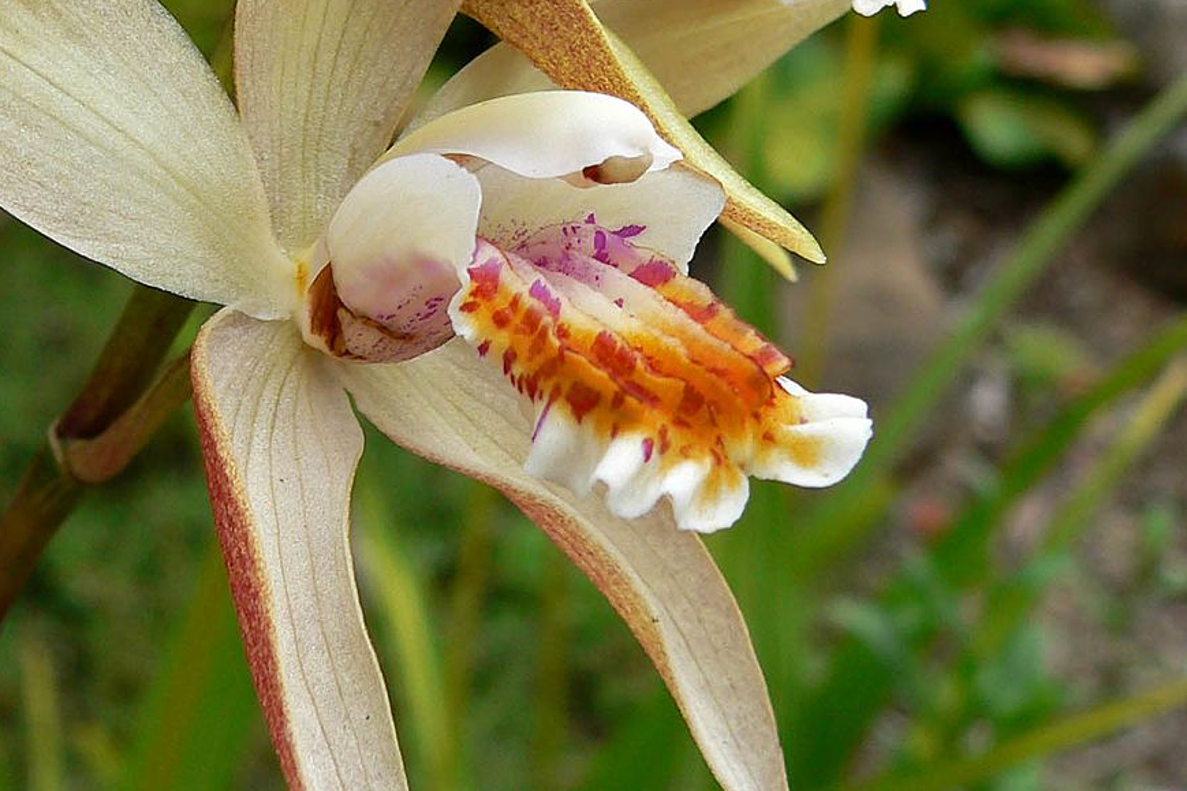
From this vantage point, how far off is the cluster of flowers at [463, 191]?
20.4 cm
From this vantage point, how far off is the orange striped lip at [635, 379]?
19.9 cm
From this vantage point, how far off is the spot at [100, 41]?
20.1 cm
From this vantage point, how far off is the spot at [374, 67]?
21.5 cm
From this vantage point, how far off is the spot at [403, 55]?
21.3 cm
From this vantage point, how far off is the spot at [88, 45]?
20.0 cm
